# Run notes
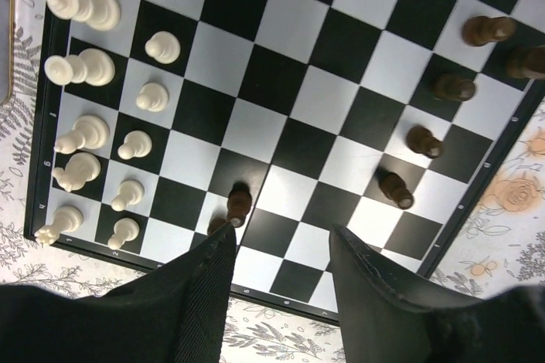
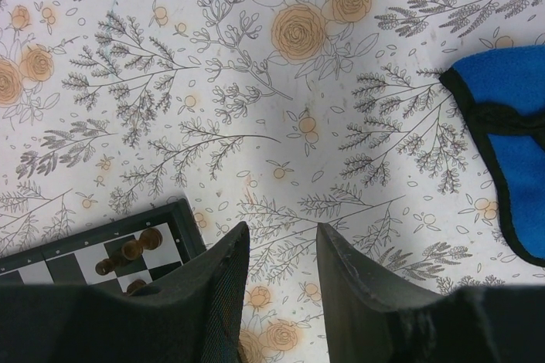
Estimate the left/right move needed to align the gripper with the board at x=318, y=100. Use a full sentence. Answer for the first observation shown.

The left/right gap between the gripper fingers and the board at x=318, y=100 measures 2.0 centimeters right.

